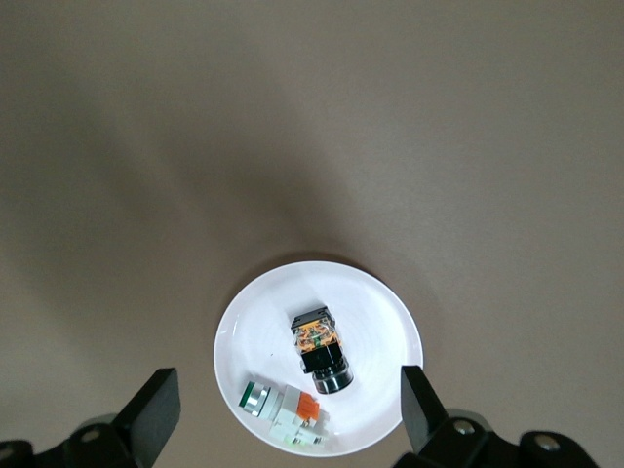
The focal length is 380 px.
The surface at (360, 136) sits 316mm from the camera.
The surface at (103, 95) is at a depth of 324mm.
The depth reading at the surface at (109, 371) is 364mm.
